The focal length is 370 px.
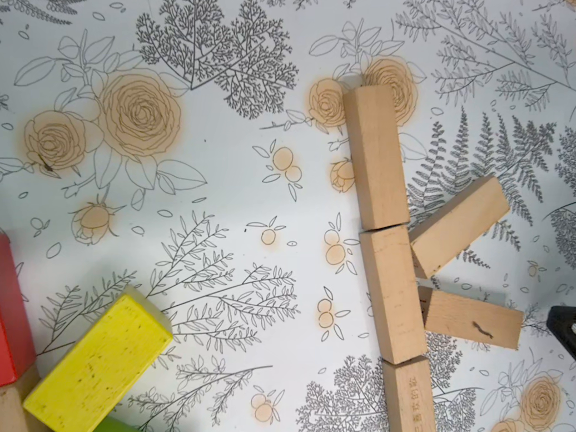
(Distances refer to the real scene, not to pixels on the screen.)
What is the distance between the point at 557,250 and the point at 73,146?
1.060 ft

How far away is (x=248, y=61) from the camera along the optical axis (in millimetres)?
211

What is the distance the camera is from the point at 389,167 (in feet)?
0.727

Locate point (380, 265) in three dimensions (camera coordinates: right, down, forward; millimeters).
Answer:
(53, 28, 219)

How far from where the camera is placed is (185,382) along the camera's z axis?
7.52 inches

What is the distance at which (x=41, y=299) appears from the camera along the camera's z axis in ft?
0.559

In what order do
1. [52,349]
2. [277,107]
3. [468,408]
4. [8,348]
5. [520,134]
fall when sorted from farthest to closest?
[520,134] → [468,408] → [277,107] → [52,349] → [8,348]

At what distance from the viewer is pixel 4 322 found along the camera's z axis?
143mm

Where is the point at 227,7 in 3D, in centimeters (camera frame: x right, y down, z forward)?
(-3.3, -10.3, 20.8)

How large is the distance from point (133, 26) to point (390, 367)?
0.737ft

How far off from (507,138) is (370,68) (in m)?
0.112

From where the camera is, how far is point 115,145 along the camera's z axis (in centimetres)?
18.6

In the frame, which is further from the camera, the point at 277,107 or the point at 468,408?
the point at 468,408

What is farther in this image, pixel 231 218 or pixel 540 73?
pixel 540 73

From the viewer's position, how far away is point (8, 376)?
0.140 meters

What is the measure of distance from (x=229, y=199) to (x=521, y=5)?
23.9 centimetres

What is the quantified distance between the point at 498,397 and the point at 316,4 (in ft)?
0.886

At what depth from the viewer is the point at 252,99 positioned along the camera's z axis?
211mm

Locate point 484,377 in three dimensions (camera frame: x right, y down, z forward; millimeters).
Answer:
(136, 106, 260)

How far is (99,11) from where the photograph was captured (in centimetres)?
18.6

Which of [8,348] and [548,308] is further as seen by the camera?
[548,308]

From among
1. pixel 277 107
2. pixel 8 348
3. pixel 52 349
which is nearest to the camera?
pixel 8 348

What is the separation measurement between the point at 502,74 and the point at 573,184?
0.315 ft
